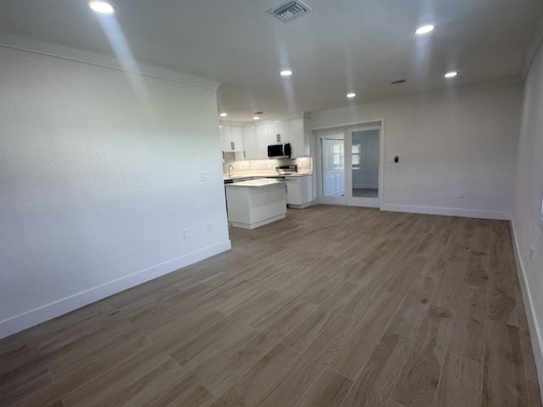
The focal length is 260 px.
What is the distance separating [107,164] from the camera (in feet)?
9.21

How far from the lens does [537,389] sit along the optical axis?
1.52 meters

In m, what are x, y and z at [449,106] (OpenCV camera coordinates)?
(3.46, -1.88, 5.20)

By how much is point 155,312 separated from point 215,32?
2.66 m

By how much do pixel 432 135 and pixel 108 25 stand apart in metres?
5.66

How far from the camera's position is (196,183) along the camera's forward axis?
3.69m

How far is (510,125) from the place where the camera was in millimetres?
4700

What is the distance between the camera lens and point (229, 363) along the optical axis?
1.81m

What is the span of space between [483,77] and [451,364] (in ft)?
15.7

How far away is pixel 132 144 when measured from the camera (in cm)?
299

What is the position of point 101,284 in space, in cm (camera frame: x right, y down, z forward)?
(-182, 87, 280)

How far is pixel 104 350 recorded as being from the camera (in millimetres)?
2017

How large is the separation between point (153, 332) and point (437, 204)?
5.71 meters

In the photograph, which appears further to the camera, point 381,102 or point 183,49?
point 381,102

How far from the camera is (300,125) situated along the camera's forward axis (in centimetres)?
688

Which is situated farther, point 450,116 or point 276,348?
point 450,116

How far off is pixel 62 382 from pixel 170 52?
2983 mm

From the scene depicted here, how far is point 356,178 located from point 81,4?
6.29 meters

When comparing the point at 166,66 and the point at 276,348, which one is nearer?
the point at 276,348

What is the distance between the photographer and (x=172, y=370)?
178cm

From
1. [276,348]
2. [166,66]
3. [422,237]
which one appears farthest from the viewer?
[422,237]

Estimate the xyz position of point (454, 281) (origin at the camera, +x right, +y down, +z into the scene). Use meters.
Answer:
(1.91, 0.82, 2.78)

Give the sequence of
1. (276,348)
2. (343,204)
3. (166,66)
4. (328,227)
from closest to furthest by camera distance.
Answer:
(276,348) < (166,66) < (328,227) < (343,204)
